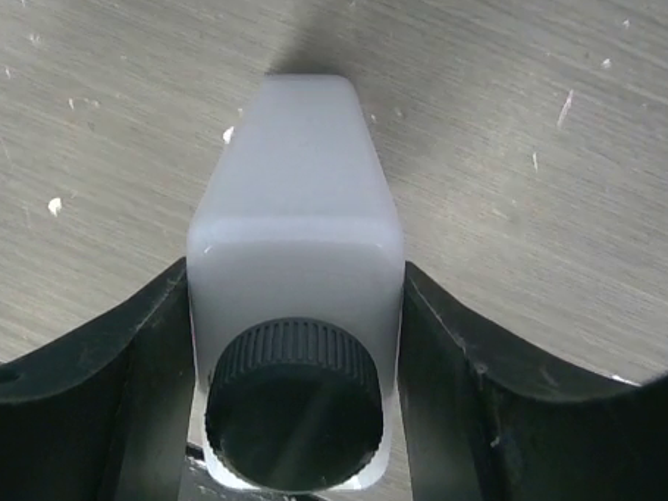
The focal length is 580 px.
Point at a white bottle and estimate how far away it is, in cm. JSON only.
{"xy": [294, 254], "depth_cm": 11.5}
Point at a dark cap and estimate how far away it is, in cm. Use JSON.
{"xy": [294, 423], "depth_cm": 10.8}
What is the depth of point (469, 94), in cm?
26.1
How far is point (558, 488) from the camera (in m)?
0.056
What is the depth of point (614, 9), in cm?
24.2
